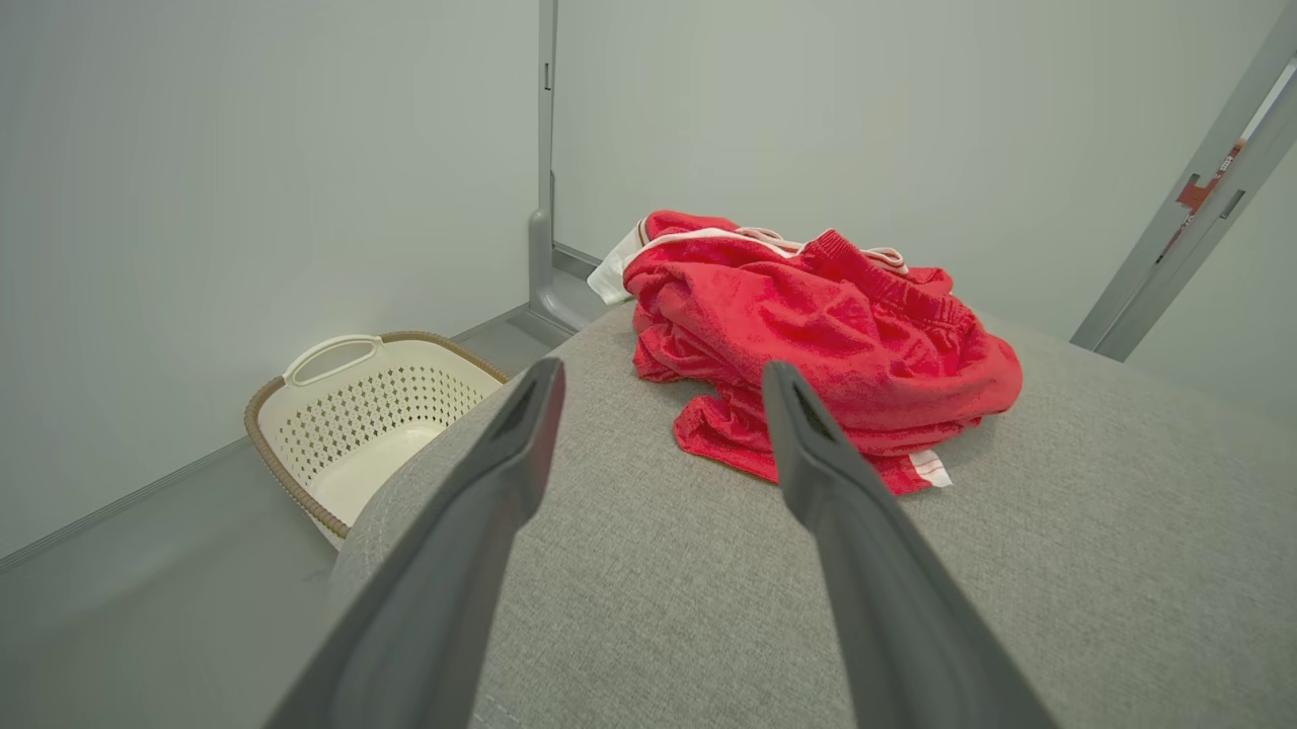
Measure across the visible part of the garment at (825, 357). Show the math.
Physical size ≈ 21.1 cm
Opposite edges: (639, 336), (1020, 381)
Size in the image = √((1020 - 639)² + (381 - 336)²) = 384 px
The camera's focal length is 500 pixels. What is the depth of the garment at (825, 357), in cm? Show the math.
Distance = focal length × physical size / size in the image = 500 × 21.1 / 384 = 27.5 cm
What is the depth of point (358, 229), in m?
0.574
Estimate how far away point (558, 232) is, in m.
1.109
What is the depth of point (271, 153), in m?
0.462
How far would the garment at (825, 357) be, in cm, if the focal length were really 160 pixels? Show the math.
Distance = focal length × physical size / size in the image = 160 × 21.1 / 384 = 8.8 cm
